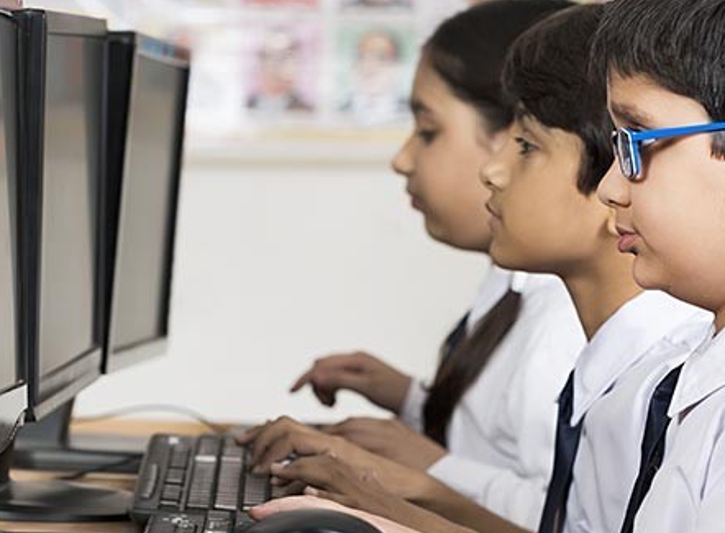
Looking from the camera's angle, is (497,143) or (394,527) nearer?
(394,527)

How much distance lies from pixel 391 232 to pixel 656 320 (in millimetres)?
1558

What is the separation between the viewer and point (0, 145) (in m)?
1.51

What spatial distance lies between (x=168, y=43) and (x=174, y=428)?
70 centimetres

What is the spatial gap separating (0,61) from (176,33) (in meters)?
1.98

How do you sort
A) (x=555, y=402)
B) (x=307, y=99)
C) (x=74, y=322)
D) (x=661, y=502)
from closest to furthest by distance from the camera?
(x=661, y=502) < (x=74, y=322) < (x=555, y=402) < (x=307, y=99)

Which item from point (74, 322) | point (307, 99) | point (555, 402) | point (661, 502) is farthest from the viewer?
point (307, 99)

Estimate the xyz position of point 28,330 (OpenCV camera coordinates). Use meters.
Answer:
(-0.29, 0.06, 1.63)

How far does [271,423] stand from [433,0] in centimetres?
153

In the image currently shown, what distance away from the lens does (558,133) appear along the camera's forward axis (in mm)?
2064

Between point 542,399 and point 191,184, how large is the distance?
1340mm

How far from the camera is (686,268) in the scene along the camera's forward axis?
1477mm

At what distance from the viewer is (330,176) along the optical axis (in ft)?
11.5

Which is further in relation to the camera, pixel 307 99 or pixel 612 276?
pixel 307 99

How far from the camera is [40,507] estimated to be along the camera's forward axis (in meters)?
1.80

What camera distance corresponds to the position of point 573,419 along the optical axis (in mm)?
1913

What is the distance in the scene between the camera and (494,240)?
84.1 inches

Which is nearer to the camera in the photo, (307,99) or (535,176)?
(535,176)

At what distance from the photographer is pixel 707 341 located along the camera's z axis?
149cm

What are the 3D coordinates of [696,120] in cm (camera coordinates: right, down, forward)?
(27, -12, 150)

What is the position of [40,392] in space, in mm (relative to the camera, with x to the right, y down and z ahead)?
(-293, 115, 1671)

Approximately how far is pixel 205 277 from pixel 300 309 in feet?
0.63

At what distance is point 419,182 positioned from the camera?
8.57 ft
